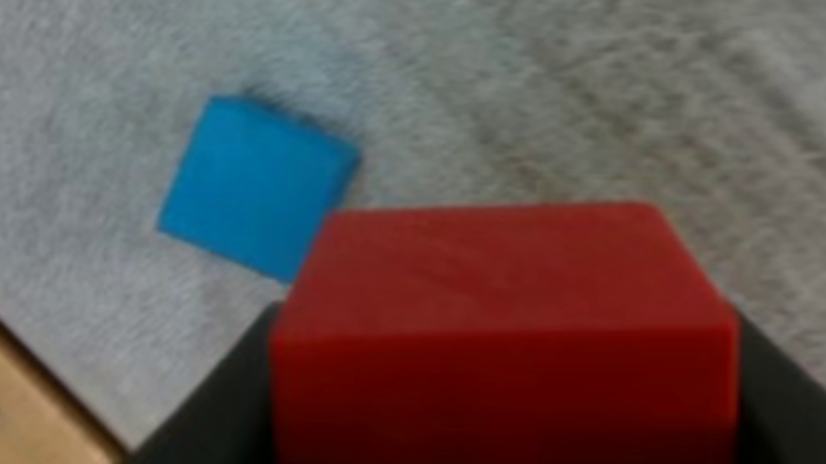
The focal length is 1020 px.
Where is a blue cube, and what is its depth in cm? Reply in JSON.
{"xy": [258, 180], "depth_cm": 28.2}
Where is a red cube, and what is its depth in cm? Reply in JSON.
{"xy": [480, 360], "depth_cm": 9.6}
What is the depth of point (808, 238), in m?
0.31
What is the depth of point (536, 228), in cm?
12.2
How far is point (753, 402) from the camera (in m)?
0.10
